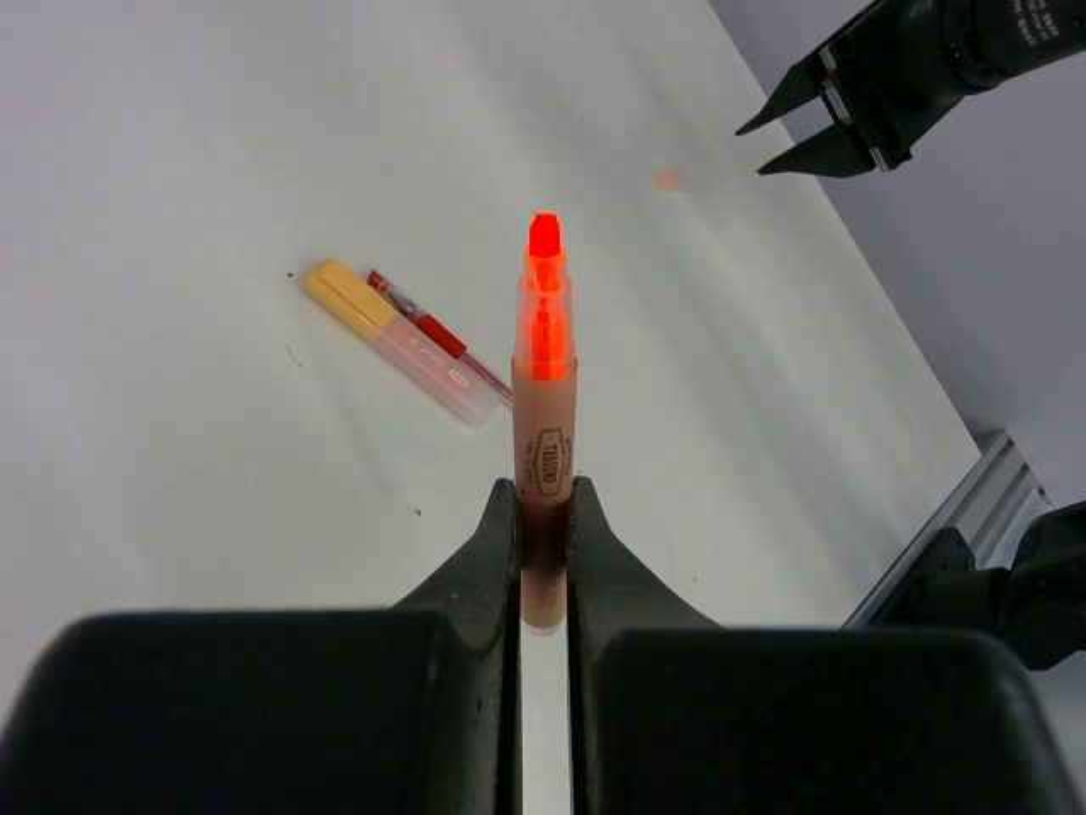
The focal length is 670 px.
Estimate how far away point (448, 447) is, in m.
0.351
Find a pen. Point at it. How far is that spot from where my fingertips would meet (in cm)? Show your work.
Where the fingertips would meet: pixel (545, 493), depth ≈ 14.9 cm
Pen: pixel (545, 355), depth ≈ 10.4 cm
Ahead = object depth - fingertip depth = 10.4 - 14.9 = -4.5 cm
Right of the fingertips ≈ 0.1 cm
Down from the fingertips ≈ -2.7 cm
Distance = sqrt(ahead^2 + right^2 + down^2) = sqrt((-4.5)^2 + 0.1^2 + (-2.7)^2) = 5.2 cm
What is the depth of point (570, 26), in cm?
55.2
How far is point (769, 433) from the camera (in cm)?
49.4
